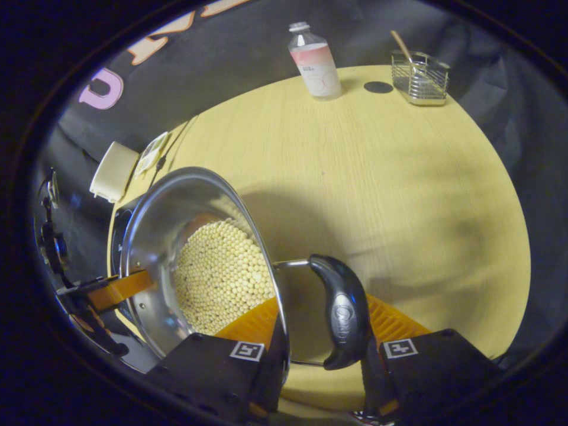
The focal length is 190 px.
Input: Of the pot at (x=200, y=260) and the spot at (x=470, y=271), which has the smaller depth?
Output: The spot at (x=470, y=271)
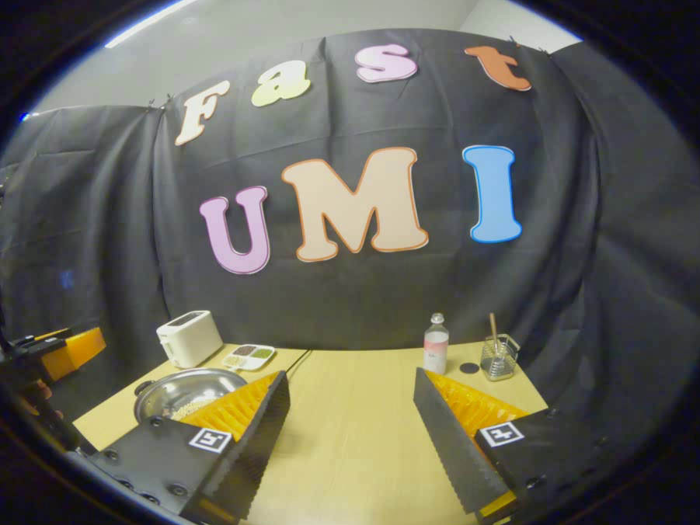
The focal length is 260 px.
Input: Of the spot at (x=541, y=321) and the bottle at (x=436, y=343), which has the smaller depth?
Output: The bottle at (x=436, y=343)
